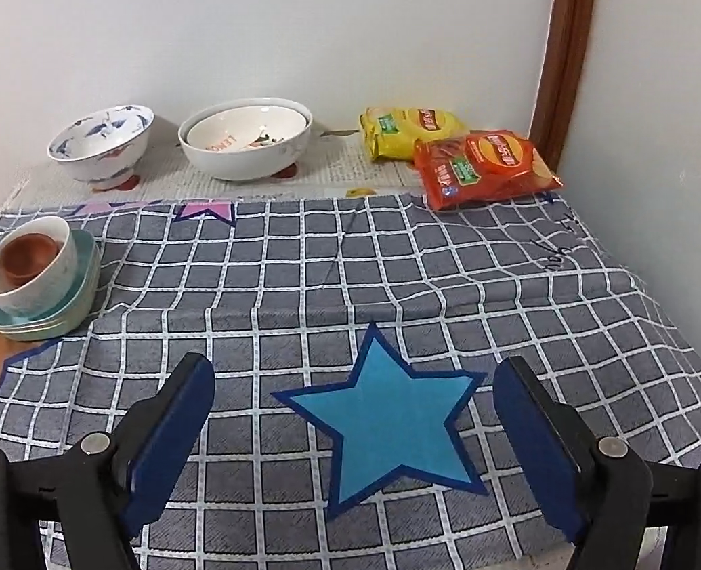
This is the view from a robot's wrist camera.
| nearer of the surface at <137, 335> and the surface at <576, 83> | surface at <137, 335> |
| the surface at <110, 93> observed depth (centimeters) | 57 |
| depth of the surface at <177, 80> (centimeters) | 58 |
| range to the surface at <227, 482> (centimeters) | 27 |
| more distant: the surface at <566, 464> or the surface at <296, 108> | surface at <296, 108> |
